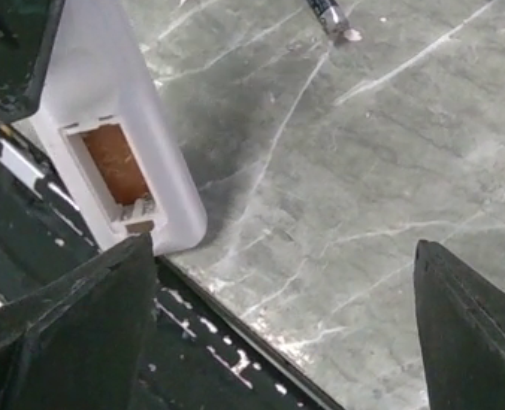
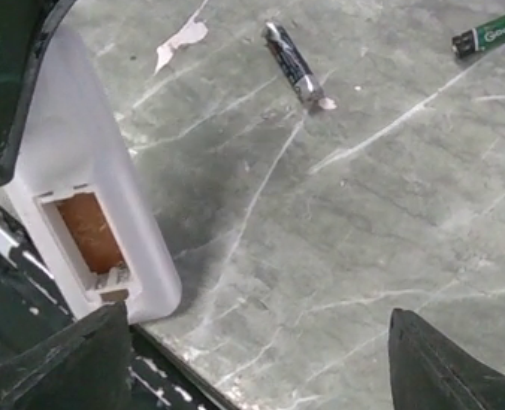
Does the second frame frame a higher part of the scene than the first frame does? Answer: Yes
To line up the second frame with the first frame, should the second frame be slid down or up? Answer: Up
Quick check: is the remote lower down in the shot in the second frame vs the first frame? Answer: Yes
